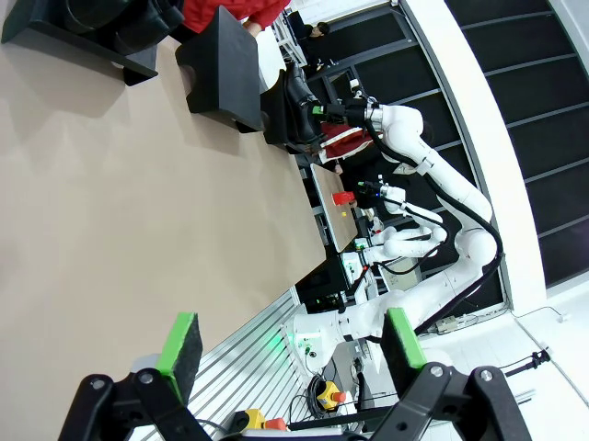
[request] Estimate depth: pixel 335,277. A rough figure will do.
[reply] roughly 82 in
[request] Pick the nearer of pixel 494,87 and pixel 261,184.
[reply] pixel 261,184
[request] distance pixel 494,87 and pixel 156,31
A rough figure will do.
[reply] roughly 182 in
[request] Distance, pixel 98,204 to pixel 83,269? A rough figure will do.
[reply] roughly 3 in
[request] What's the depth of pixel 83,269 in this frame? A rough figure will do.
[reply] roughly 11 in
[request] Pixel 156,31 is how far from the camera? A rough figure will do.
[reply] roughly 12 in
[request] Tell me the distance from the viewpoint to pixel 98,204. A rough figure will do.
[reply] roughly 13 in
